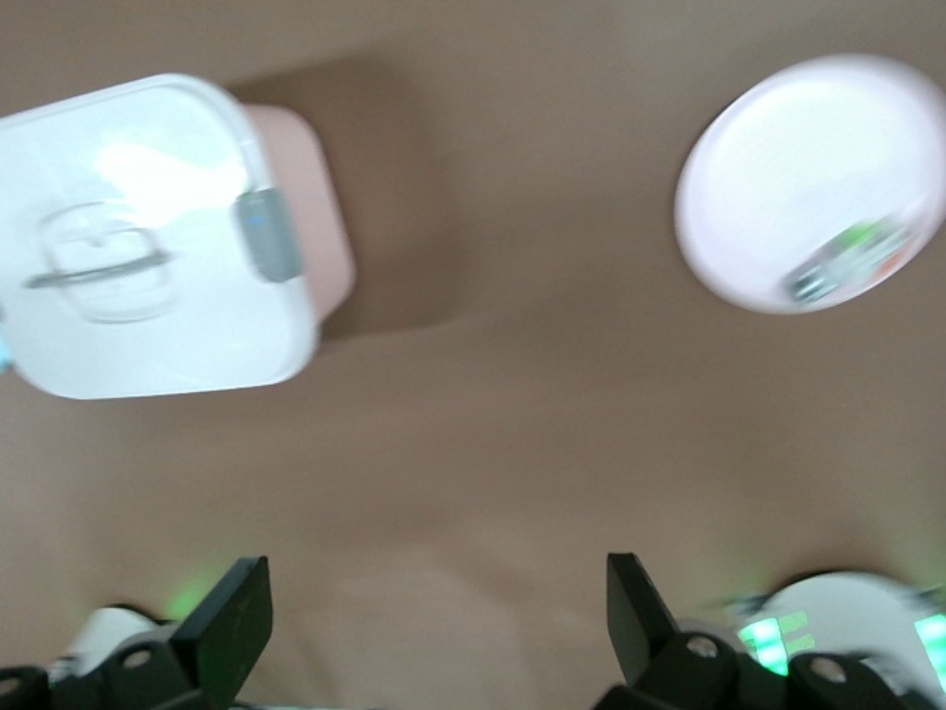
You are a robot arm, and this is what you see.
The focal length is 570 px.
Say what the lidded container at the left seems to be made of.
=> Probably plastic
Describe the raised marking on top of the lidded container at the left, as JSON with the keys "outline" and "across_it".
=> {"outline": "rounded loop", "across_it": "grey bar"}
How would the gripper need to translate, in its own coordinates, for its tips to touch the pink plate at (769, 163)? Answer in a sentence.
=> That's 24 centimetres to the right, 18 centimetres up and 30 centimetres forward.
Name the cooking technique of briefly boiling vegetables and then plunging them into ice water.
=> Blanching
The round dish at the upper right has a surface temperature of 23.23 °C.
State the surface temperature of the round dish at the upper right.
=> The round dish has a surface temperature of 23.23 °C.
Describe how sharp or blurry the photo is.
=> The photo is noticeably blurry, with soft edges on most of the objects.
